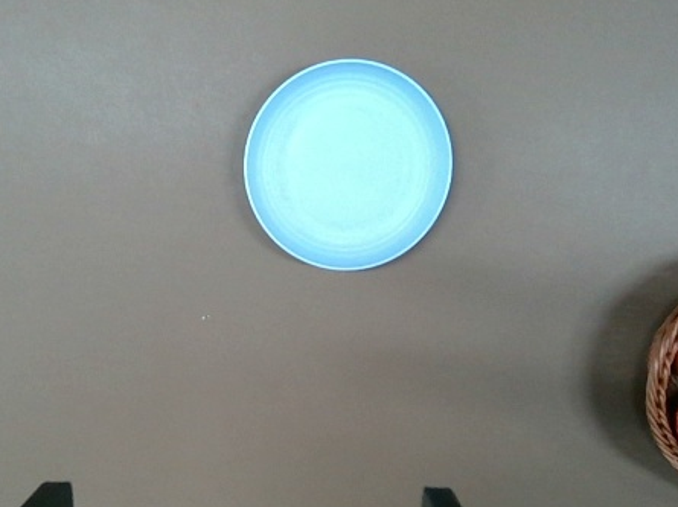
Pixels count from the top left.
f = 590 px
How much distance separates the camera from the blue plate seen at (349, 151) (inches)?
roughly 22.9 inches

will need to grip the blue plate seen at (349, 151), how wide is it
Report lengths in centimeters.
roughly 19.9 centimeters

